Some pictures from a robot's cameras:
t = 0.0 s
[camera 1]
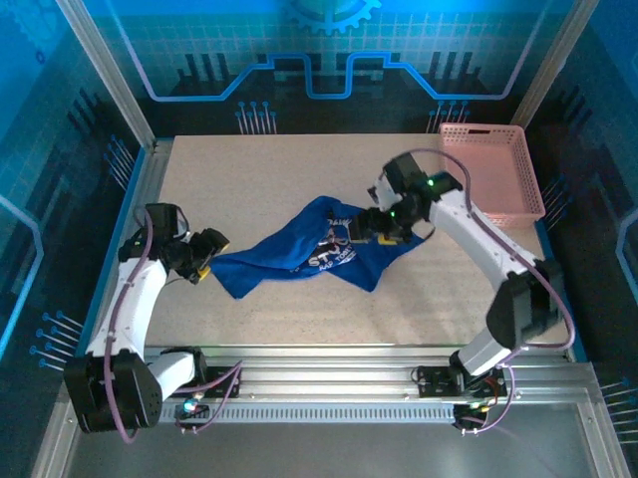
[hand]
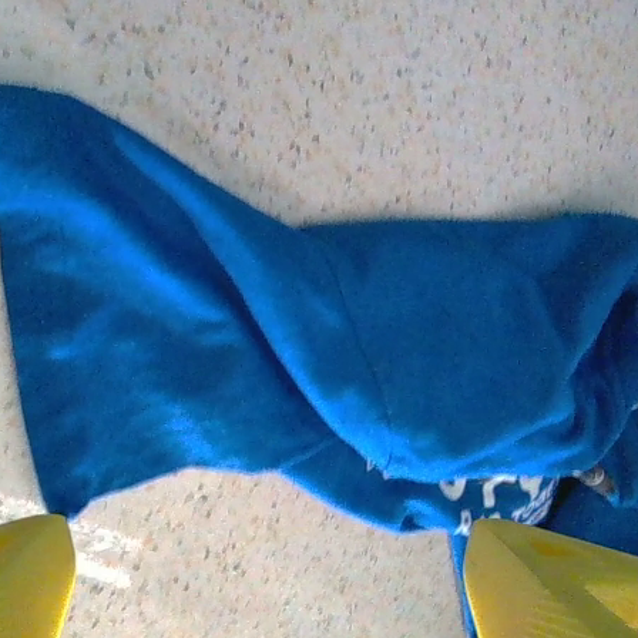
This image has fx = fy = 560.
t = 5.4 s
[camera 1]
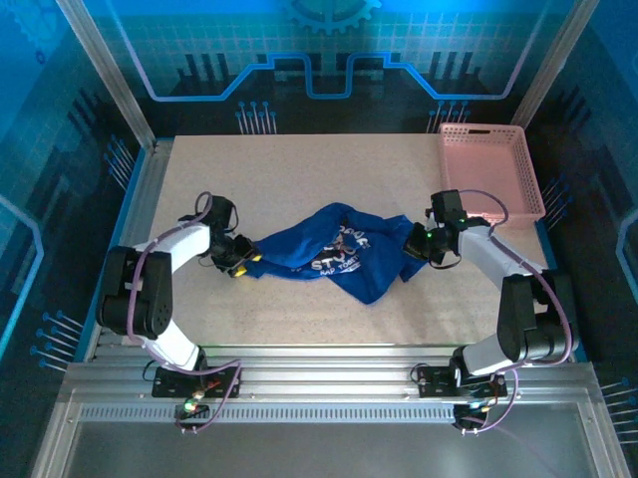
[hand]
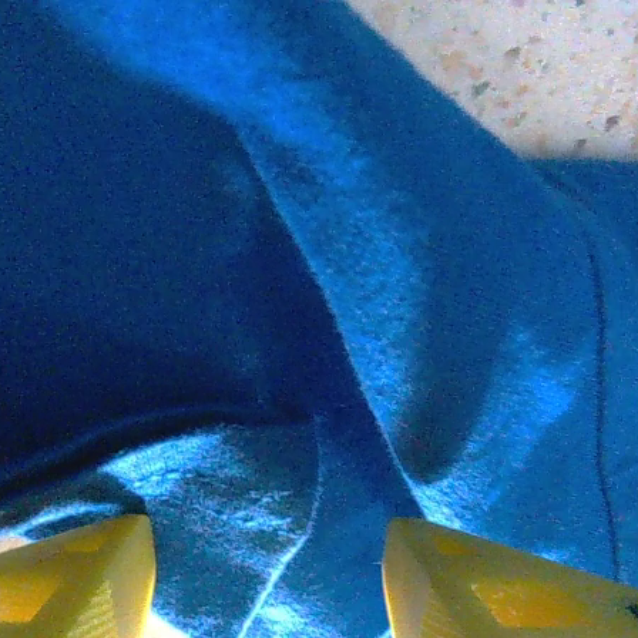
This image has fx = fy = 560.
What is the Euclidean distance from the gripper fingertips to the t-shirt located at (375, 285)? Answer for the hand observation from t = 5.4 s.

about 0.046 m

